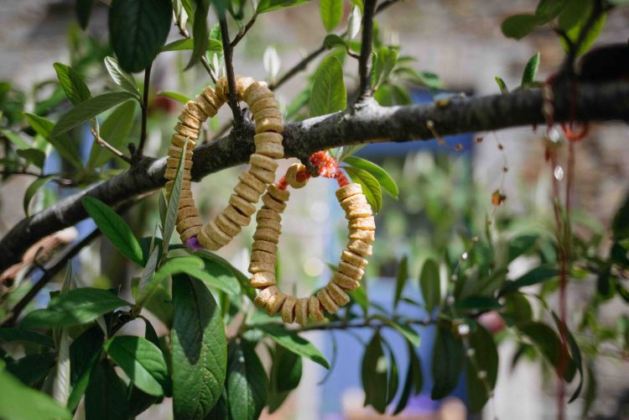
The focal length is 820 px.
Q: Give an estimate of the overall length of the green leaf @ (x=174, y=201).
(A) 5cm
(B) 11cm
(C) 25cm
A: (A) 5cm
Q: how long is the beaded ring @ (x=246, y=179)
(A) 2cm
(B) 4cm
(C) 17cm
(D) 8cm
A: (D) 8cm
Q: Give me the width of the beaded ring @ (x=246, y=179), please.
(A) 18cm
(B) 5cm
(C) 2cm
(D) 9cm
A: (B) 5cm
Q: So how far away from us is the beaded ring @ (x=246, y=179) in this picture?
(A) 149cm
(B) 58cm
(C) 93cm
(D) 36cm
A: (D) 36cm
